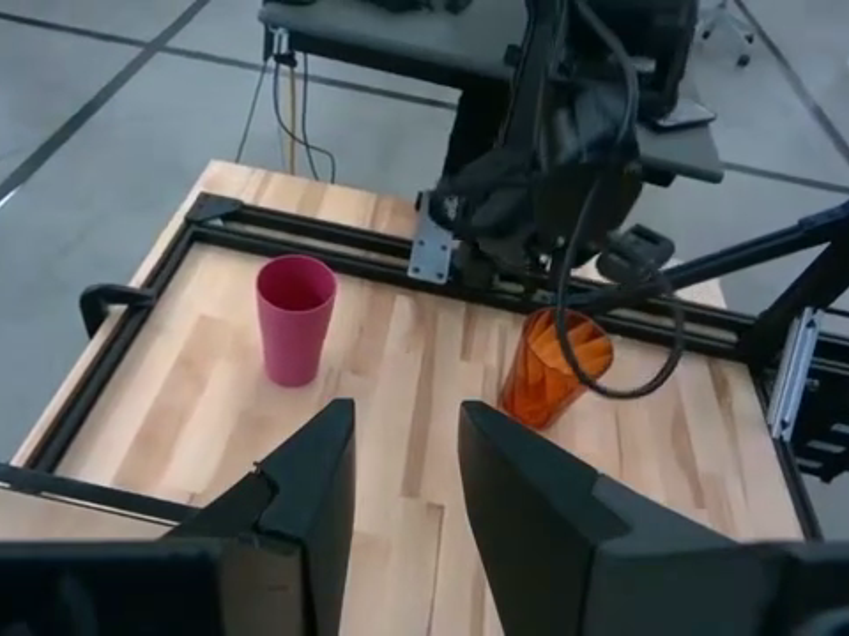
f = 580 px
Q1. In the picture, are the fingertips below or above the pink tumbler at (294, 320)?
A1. below

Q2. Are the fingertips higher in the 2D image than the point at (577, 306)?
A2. no

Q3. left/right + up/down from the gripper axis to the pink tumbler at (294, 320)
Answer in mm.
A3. left: 69 millimeters, down: 122 millimeters

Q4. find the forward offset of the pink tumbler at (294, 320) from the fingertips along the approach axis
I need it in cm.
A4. approx. 40.0 centimeters

